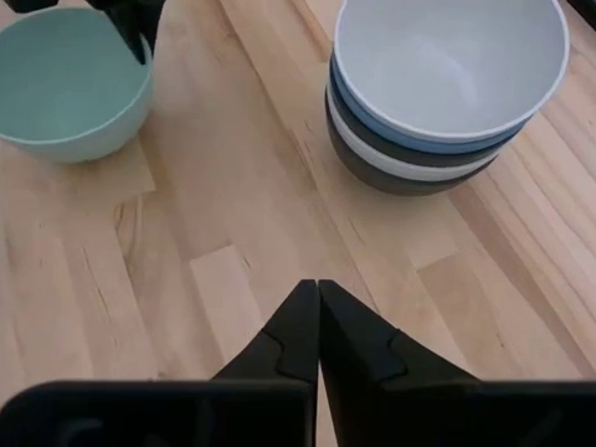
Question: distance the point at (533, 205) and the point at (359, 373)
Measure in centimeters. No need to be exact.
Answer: 39

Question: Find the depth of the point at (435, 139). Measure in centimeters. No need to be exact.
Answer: 25

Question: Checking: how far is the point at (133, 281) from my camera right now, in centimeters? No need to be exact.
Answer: 34

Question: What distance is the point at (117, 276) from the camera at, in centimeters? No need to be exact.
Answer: 34

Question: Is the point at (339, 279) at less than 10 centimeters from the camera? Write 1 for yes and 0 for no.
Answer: 0

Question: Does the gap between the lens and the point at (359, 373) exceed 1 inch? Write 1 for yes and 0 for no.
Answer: 1

